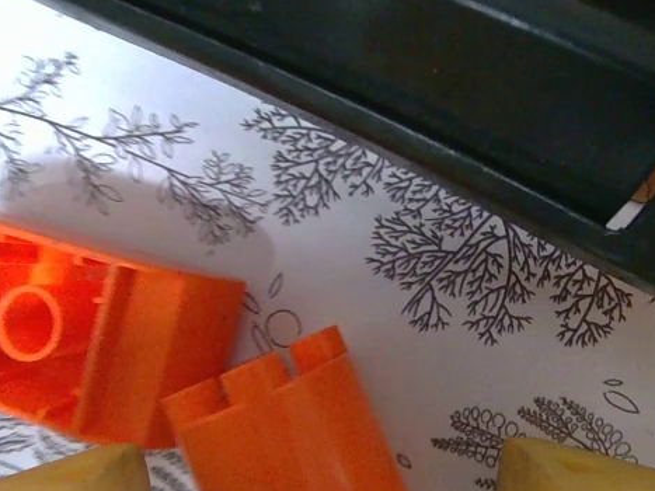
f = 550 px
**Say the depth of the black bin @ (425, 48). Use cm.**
6.4 cm

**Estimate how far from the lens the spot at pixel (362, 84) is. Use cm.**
7.2 cm

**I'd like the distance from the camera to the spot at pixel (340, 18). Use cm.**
6.7 cm

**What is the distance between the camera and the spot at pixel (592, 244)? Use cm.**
6.8 cm

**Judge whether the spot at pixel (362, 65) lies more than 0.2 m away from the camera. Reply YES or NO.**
NO

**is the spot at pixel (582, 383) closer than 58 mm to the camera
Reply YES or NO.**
NO

